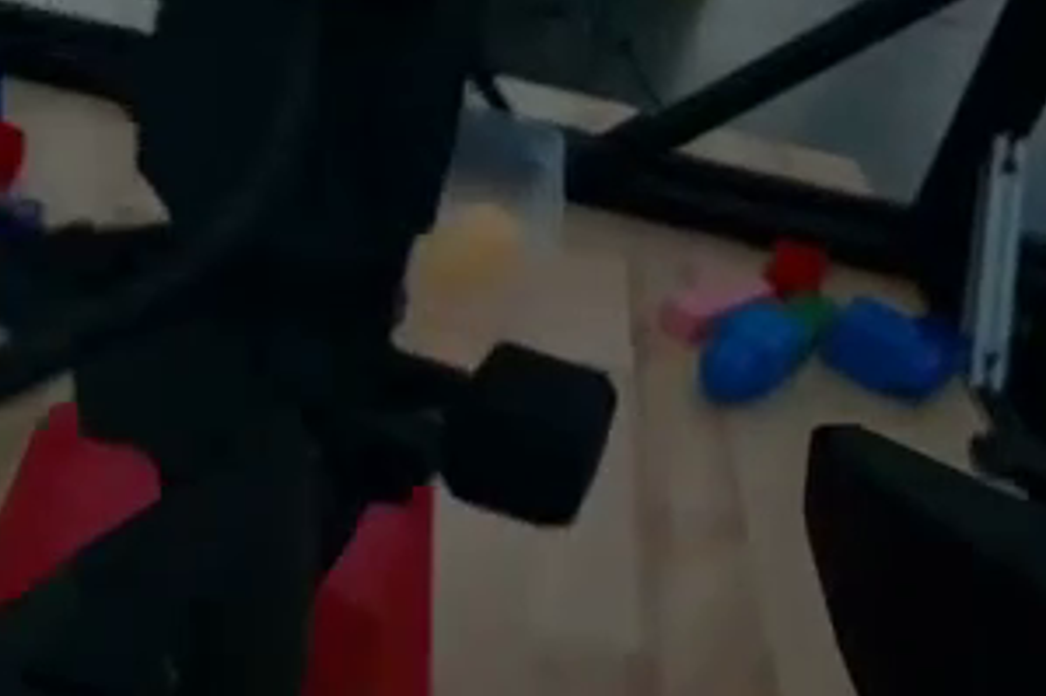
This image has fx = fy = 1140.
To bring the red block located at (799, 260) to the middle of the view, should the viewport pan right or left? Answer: Right
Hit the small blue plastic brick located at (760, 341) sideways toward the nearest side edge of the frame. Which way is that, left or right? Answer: Right
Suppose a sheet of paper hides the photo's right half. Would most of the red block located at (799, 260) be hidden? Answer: Yes
